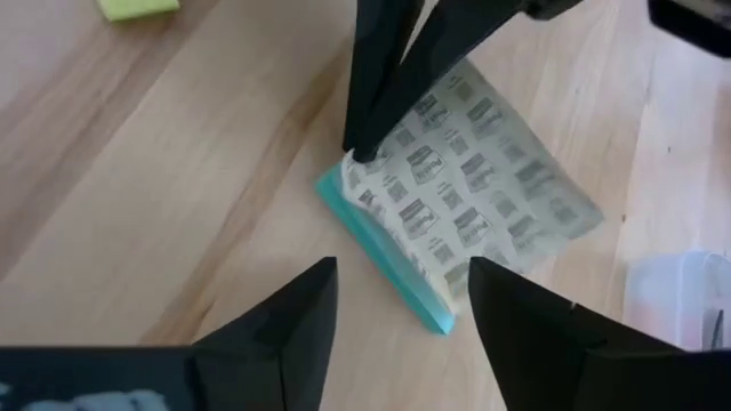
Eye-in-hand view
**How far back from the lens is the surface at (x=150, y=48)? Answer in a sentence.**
Measured from the camera, the surface at (x=150, y=48) is 11.0 cm away.

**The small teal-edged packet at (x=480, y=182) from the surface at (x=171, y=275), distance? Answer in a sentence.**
The Euclidean distance from the small teal-edged packet at (x=480, y=182) to the surface at (x=171, y=275) measures 10.9 cm.

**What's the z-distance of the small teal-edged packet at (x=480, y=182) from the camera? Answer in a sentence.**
The estimated depth of the small teal-edged packet at (x=480, y=182) from the camera is 14.0 cm.

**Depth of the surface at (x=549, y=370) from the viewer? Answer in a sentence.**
Looking through the camera, the surface at (x=549, y=370) is about 6.7 cm away.

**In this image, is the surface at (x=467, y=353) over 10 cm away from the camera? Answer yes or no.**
Yes

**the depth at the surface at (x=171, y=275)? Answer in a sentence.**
In this image, the depth of the surface at (x=171, y=275) is roughly 10.6 cm.

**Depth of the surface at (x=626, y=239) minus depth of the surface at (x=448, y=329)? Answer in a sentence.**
Compared with the surface at (x=448, y=329), the surface at (x=626, y=239) is farther from the lens by 7.6 cm.

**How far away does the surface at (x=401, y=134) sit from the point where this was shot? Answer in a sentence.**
The z-distance from the camera to the surface at (x=401, y=134) is 13.9 cm.

